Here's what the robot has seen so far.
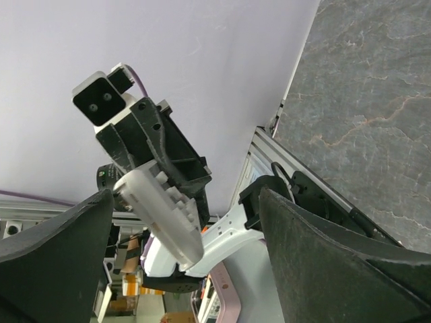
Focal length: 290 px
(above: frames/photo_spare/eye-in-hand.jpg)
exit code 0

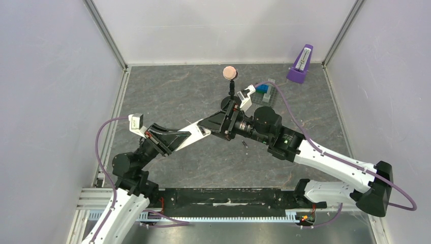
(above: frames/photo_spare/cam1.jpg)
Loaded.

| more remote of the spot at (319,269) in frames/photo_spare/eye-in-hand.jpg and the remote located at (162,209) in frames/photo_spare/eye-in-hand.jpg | the remote located at (162,209) in frames/photo_spare/eye-in-hand.jpg |
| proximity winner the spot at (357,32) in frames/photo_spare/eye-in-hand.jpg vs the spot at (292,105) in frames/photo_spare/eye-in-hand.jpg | the spot at (357,32) in frames/photo_spare/eye-in-hand.jpg |
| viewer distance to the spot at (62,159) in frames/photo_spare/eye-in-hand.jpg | 66.0 cm |
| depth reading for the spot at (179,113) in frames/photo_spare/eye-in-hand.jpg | 69.5 cm |
